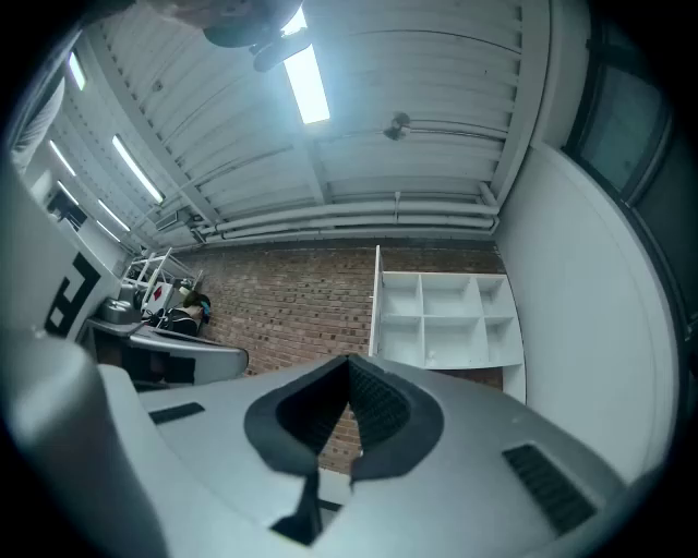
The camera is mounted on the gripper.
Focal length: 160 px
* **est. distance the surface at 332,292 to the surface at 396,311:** 0.60 metres
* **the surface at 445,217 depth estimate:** 1.33 metres
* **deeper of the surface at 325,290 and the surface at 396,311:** the surface at 325,290
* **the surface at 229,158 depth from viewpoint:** 1.35 metres
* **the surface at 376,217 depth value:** 1.48 metres
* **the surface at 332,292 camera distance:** 1.51 metres
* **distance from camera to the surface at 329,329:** 1.34 metres
